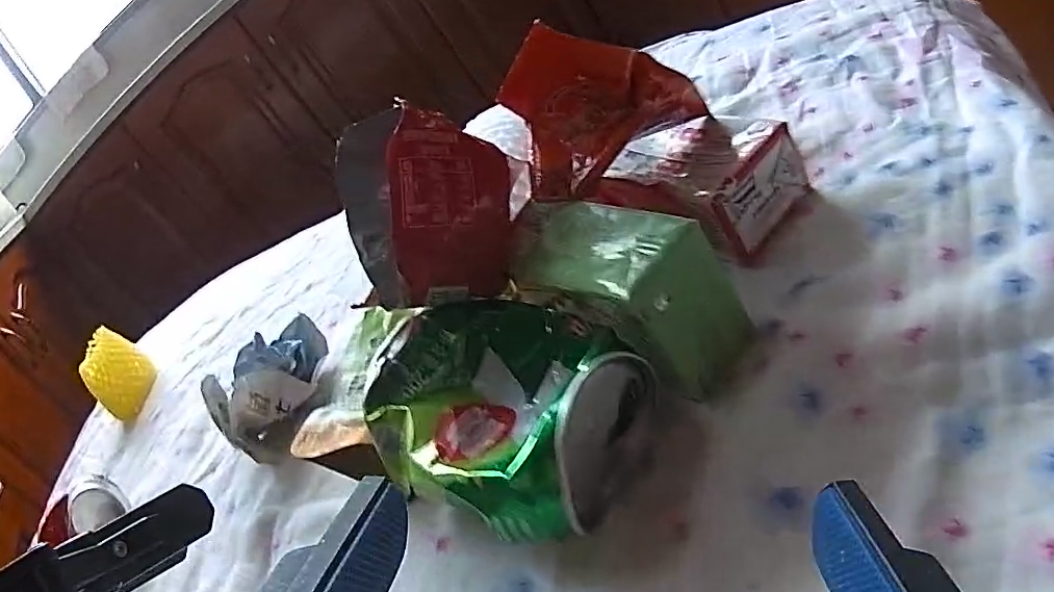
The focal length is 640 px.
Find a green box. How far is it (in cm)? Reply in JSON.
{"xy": [652, 288], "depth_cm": 16.9}
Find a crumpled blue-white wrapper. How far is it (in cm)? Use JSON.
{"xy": [268, 390], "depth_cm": 28.8}
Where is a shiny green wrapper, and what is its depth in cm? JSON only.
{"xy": [489, 421], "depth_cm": 17.8}
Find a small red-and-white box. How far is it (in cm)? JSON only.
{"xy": [759, 201], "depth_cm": 21.8}
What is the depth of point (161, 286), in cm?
125.7
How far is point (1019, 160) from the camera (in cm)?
17.9
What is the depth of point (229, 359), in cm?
40.9
